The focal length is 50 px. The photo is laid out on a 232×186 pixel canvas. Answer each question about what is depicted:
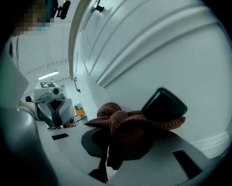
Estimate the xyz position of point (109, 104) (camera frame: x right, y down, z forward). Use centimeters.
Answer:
(-1.6, 2.6, 11.1)

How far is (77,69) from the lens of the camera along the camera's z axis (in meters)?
0.282

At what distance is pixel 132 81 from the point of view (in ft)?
0.208

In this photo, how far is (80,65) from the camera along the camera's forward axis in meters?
0.205

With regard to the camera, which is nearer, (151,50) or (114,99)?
(151,50)

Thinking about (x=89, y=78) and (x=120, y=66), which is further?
(x=89, y=78)

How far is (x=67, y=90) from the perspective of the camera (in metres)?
2.810

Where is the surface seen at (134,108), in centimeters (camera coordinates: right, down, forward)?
(3.0, 2.9, 9.0)

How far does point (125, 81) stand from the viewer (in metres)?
0.070

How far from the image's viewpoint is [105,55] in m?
0.074

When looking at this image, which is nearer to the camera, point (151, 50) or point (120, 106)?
point (151, 50)

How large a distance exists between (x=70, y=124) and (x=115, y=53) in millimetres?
181

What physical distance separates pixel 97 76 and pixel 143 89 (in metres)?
0.090

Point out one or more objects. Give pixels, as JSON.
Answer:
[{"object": "cloth", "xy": [124, 127]}]

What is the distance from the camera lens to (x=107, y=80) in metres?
0.092

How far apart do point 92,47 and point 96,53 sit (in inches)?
0.90

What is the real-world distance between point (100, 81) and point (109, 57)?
0.047 m

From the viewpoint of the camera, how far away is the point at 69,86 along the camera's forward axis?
2958 millimetres
